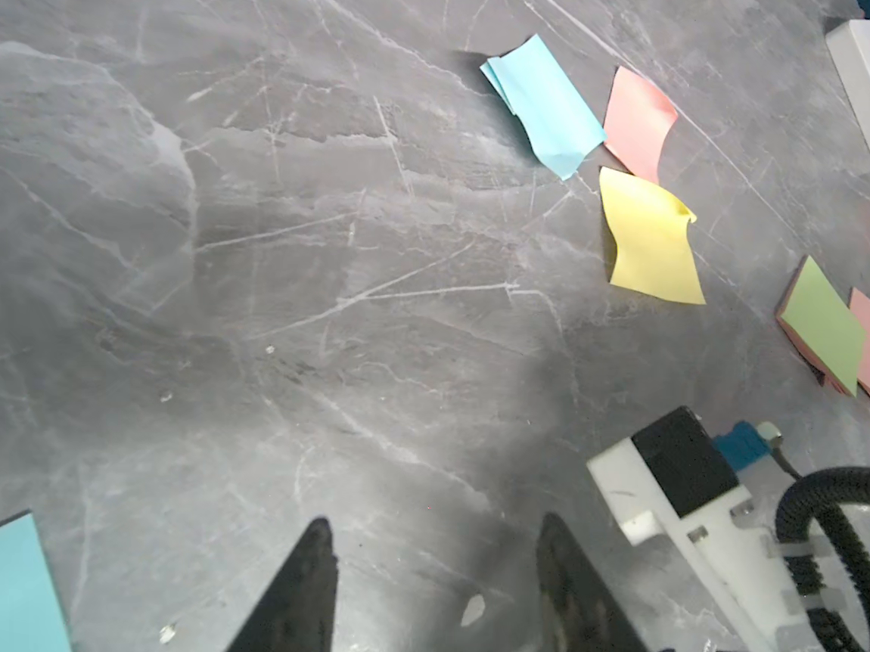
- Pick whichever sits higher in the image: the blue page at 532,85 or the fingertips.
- The blue page at 532,85.
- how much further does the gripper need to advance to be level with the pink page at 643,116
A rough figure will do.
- Around 293 millimeters.
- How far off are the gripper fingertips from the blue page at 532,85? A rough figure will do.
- Around 265 millimeters.
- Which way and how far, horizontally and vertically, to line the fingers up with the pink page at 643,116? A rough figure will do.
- Right 138 millimeters / up 9 millimeters.
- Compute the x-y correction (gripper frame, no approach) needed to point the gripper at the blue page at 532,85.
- Right 53 millimeters / up 34 millimeters.
